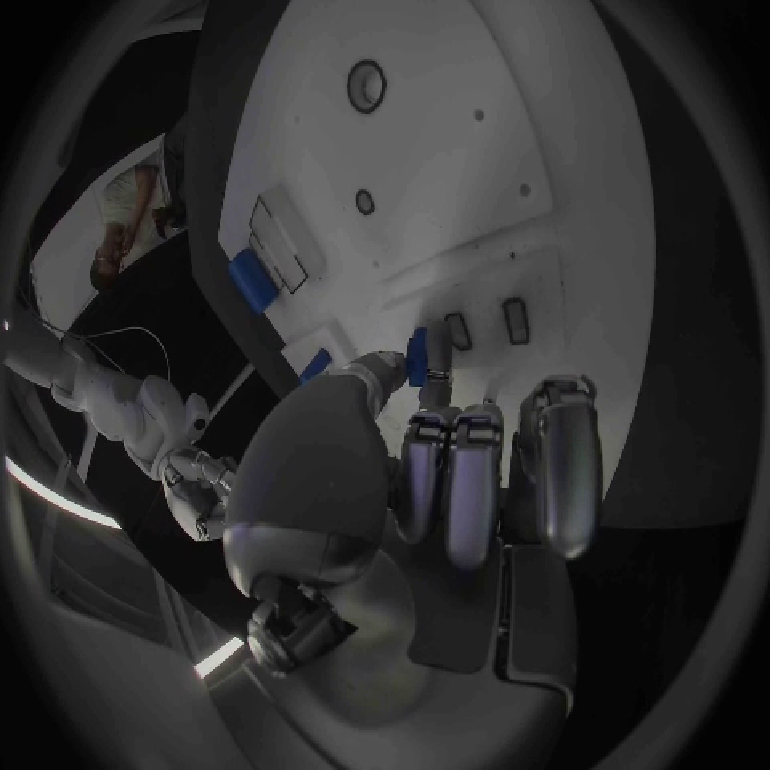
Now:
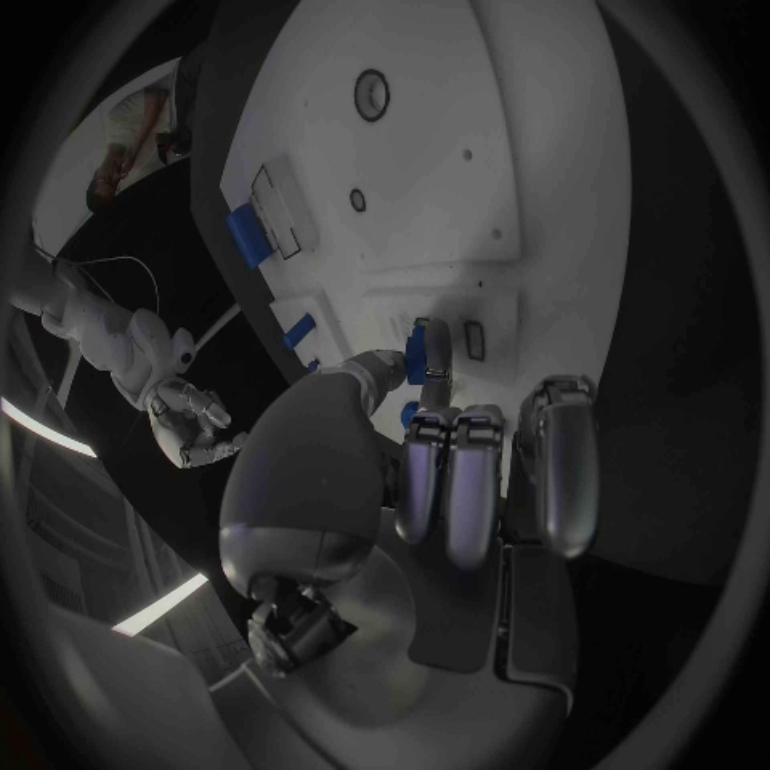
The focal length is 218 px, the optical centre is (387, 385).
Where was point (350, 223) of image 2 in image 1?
[358, 231]
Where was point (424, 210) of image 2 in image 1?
[440, 188]
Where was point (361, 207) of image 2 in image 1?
[369, 209]
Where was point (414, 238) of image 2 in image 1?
[433, 223]
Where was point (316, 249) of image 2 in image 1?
[324, 275]
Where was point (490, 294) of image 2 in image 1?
[526, 263]
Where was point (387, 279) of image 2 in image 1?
[406, 285]
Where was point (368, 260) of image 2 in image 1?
[383, 267]
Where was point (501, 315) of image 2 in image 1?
[542, 282]
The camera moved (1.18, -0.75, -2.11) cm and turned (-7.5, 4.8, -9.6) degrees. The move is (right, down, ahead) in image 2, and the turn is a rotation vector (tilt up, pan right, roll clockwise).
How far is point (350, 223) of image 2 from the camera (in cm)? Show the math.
Same point in image 1: (358, 231)
Lens distortion: too large to triangulate
Depth ≈ 13.1 cm
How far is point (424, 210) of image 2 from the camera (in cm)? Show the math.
Same point in image 1: (440, 188)
Lens distortion: too large to triangulate
Depth ≈ 9.8 cm
